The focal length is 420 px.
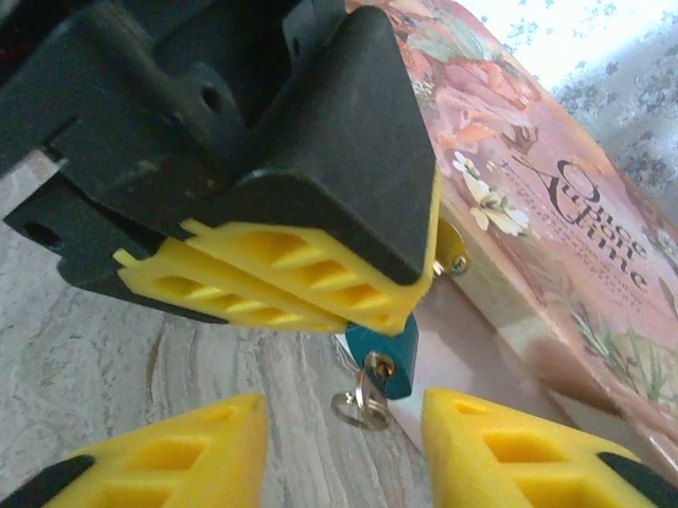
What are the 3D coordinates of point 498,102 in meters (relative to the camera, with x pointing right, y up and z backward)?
(0.075, 0.072, -0.194)

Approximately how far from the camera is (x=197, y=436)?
0.234 ft

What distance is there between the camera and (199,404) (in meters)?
0.14

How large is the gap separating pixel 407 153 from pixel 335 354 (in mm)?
120

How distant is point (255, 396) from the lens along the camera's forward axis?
0.09m

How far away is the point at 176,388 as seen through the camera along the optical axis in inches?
5.45

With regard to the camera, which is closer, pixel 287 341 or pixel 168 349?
pixel 168 349

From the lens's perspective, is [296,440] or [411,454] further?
[411,454]

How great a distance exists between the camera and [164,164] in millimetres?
43

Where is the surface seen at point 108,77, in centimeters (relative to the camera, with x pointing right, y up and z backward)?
(-2.1, 1.6, -3.7)

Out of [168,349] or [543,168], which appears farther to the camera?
[543,168]

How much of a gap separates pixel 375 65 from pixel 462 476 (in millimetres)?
70

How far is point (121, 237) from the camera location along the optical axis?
0.06 meters

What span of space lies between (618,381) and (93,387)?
0.512 ft

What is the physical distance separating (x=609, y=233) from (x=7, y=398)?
0.22m

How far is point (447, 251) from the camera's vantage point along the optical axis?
0.12 m

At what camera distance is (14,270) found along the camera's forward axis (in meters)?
0.13

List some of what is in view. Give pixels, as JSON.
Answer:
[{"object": "small silver ring", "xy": [357, 409]}]
